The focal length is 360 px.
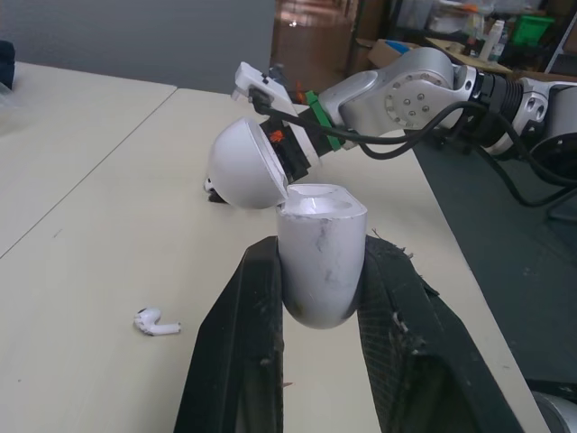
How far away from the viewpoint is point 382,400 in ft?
0.232

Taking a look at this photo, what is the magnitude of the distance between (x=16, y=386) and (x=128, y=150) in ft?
0.925

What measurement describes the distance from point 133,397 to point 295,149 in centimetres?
21.1

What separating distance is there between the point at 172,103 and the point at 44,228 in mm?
324

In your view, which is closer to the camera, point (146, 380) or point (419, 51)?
point (146, 380)

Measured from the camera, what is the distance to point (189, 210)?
0.323 m

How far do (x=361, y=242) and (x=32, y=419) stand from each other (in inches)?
7.72

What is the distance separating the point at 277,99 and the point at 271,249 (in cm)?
21.9

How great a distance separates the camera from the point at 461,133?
299 millimetres

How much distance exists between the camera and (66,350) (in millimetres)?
203

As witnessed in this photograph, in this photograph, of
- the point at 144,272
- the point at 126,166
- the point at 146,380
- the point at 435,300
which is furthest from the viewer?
the point at 126,166

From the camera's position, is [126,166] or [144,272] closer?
[144,272]

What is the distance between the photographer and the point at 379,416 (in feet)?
0.242

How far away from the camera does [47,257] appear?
0.259 m

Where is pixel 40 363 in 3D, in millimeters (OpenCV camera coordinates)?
(-141, 81, 196)

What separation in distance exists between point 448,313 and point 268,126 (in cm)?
25.6

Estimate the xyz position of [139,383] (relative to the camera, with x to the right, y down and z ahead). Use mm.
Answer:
(-84, 90, 193)

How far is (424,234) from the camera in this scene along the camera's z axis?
33.8 cm

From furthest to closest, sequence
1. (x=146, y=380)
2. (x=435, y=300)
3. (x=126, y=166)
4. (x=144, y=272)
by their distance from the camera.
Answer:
(x=126, y=166)
(x=144, y=272)
(x=146, y=380)
(x=435, y=300)

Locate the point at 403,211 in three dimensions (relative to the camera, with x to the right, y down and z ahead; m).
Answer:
(0.114, -0.007, 0.366)

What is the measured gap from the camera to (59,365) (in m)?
0.196

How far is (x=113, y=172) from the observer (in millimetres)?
366

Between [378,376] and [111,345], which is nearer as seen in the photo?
[378,376]
